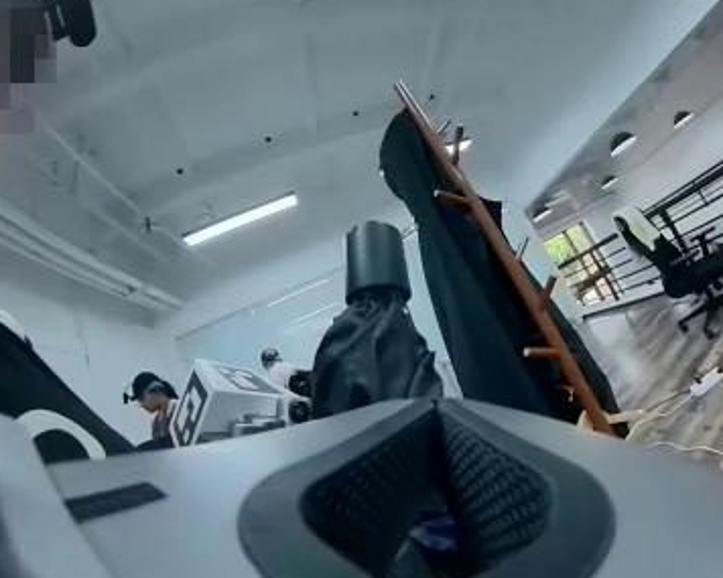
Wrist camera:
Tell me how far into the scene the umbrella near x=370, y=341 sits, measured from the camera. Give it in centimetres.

15.6 centimetres.

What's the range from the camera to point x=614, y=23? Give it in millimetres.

1652 millimetres.

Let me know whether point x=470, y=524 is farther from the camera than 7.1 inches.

No.

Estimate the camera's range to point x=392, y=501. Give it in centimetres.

8.6 centimetres.

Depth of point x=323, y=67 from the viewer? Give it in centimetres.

273.9 centimetres.

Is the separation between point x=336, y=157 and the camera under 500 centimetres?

Yes.

